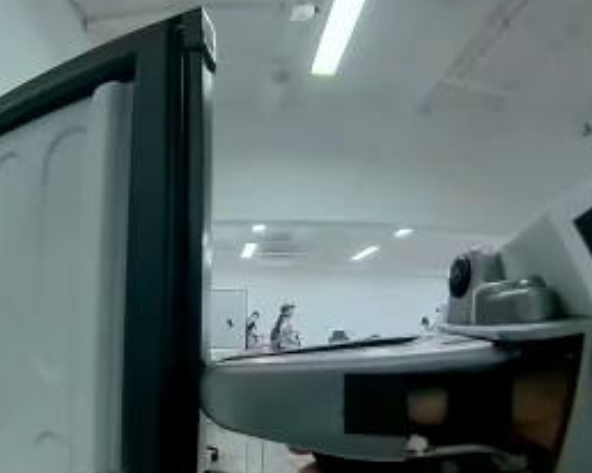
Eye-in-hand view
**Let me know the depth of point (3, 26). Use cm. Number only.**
88.2

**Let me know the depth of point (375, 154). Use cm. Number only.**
359.5

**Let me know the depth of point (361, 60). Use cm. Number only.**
298.6

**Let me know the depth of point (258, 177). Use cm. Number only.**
330.8

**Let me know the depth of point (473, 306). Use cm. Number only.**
14.6

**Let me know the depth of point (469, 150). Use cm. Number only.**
386.7

